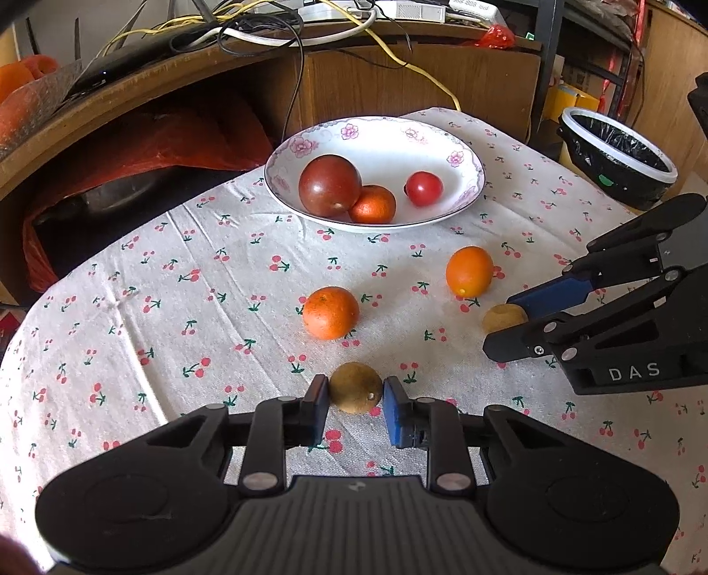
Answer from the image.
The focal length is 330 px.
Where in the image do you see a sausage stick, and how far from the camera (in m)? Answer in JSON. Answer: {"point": null, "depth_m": null}
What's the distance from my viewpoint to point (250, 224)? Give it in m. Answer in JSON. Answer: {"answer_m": 0.251}
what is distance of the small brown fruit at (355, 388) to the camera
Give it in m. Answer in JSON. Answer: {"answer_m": 0.143}
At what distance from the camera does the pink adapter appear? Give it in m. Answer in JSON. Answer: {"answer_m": null}
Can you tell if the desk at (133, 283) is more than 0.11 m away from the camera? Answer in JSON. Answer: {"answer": true}
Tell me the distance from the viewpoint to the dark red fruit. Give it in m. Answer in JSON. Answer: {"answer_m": 0.193}
